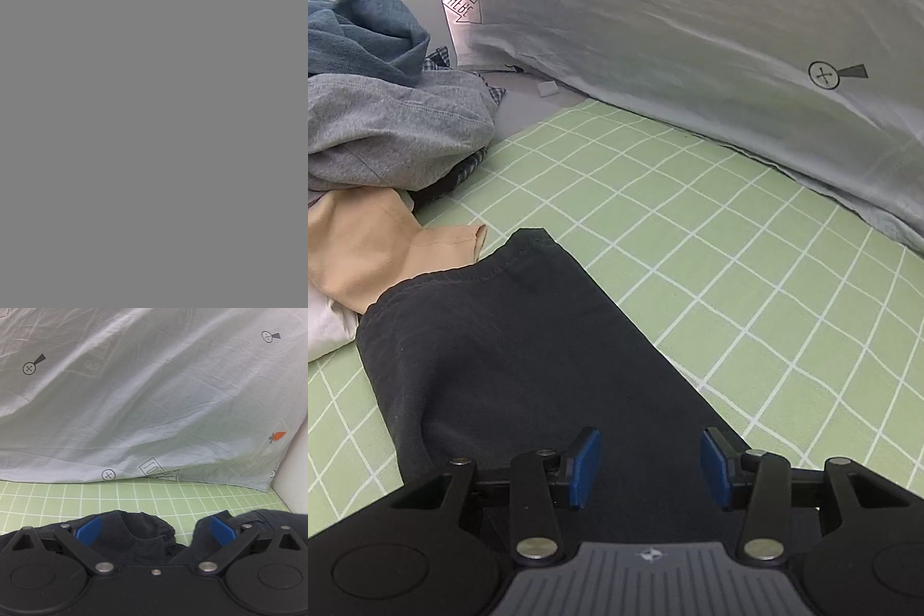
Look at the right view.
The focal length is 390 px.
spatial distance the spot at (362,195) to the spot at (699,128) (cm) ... 32.4
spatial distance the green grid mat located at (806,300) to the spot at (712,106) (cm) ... 22.7
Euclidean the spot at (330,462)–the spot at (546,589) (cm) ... 24.9
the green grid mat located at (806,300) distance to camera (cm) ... 24.6
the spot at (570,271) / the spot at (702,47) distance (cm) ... 25.5
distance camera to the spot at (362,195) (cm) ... 25.3
